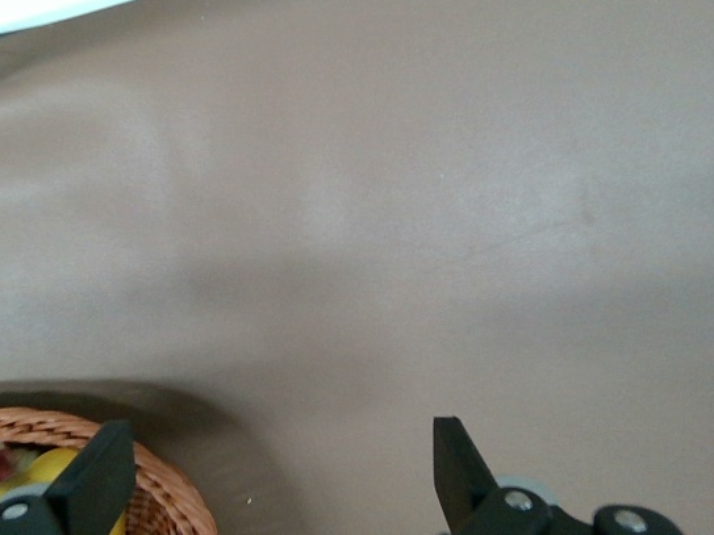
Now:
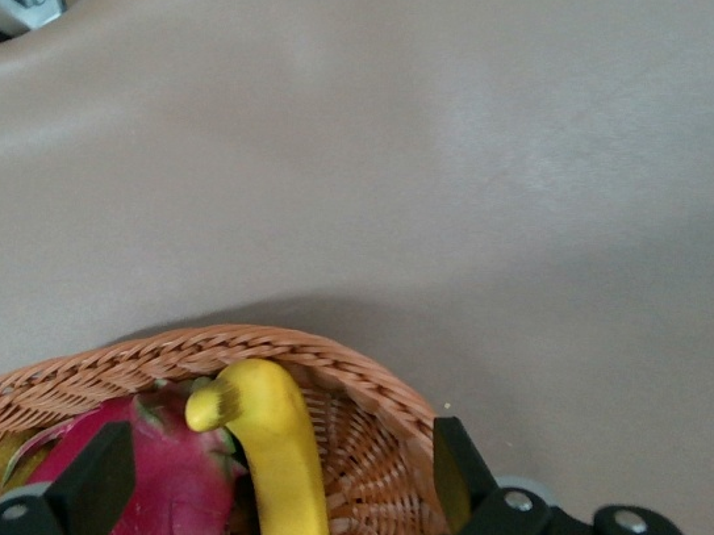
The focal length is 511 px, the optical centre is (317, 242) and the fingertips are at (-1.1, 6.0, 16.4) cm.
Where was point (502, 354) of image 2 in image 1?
[304, 467]
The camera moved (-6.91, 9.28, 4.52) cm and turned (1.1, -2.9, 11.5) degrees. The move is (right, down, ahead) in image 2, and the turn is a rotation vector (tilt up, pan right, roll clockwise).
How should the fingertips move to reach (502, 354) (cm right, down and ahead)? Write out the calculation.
Match in image 1: (304, 467)
Lens distortion: small
With the camera's turn undone = (304, 467) rotated by (-1.1, 2.9, -11.5) degrees = (376, 475)
Shift in x = 376 - 502 = -126 px
Pixels from centre = 376 - 317 = 59 px
Depth = (focal length * move right - pixels from centre * move ahead) / shift = (511 * (-6.91) - 59 * 4.52) / (-126) = (-3531.01 - 266.68) / (-126) = -3797.69 / (-126) = 30.1 cm
Right of the camera = (x - centre x) * depth / focal length = (502 - 317) * 30.1 / 511 = 10.9 cm
Down from the camera = (y - centre y) * depth / focal length = (354 - 242) * 30.1 / 511 = 6.6 cm
Offset = (right, down, depth) - fingertips = (10.9, 6.6, 30.1) - (-1.1, 6.0, 16.4) = (12.0, 0.6, 13.7) cm
Would closing now pinch that exact spot? no
